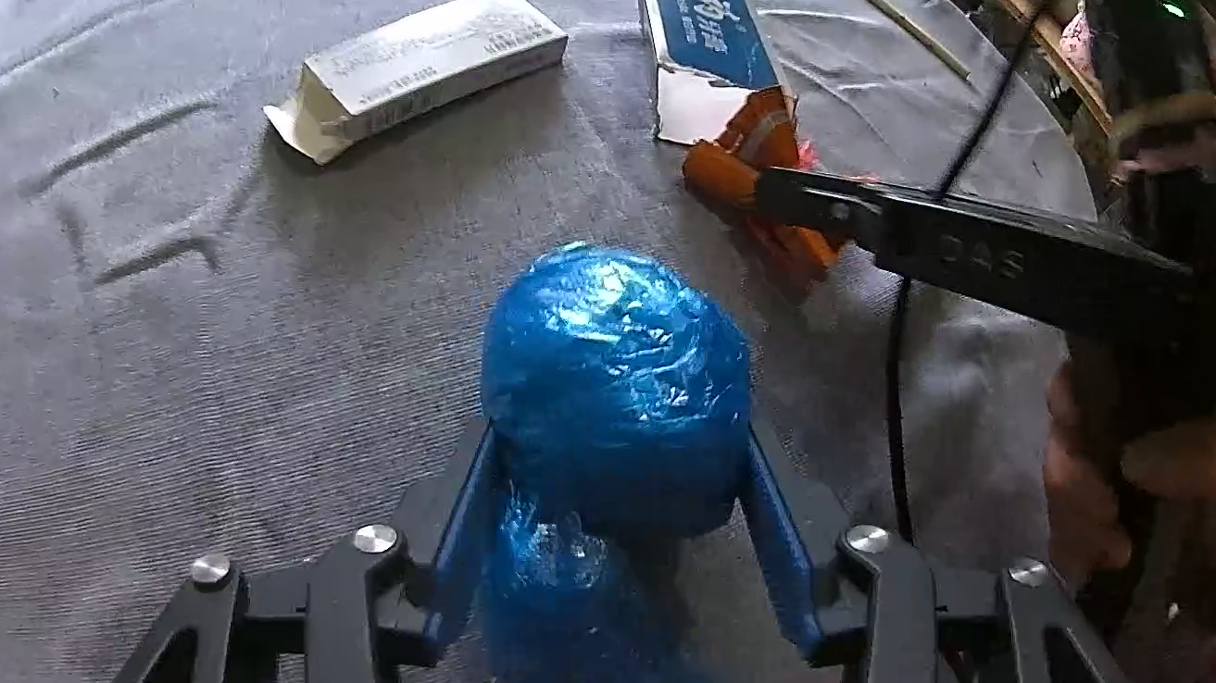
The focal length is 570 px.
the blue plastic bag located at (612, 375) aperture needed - 53 mm
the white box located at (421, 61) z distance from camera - 193 mm
